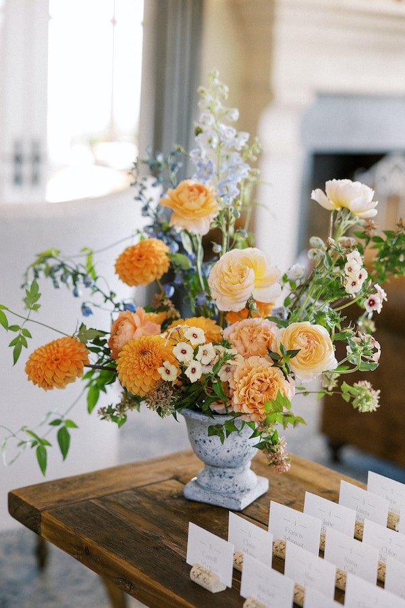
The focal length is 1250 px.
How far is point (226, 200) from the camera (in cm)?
181.1
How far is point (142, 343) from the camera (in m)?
1.677
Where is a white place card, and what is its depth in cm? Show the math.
Location: (210, 552)
Edge pixels: (188, 523), (231, 586)
Apparent size = √((231 - 188)² + (586 - 523)²) = 76 px
Physical size ≈ 9.7 cm
Depth = focal length · physical size / apparent size = 1250 · 9.7 / 76 = 159.5 cm
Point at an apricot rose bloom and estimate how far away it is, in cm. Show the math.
Location: (244, 279)
Edge pixels: (209, 286), (279, 271)
Apparent size = √((279 - 209)² + (286 - 271)²) = 72 px
Physical size ≈ 9.5 cm
Depth = focal length · physical size / apparent size = 1250 · 9.5 / 72 = 164.9 cm
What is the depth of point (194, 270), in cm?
190.4
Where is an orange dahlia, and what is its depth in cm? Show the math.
Location: (57, 363)
Edge pixels: (28, 377), (86, 348)
Apparent size = √((86 - 28)² + (377 - 348)²) = 65 px
Physical size ≈ 8.8 cm
Depth = focal length · physical size / apparent size = 1250 · 8.8 / 65 = 169.2 cm
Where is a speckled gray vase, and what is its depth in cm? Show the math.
Location: (222, 464)
Edge pixels: (198, 411), (241, 509)
Apparent size = √((241 - 198)² + (509 - 411)²) = 107 px
Physical size ≈ 15.6 cm
Depth = focal length · physical size / apparent size = 1250 · 15.6 / 107 = 182.2 cm
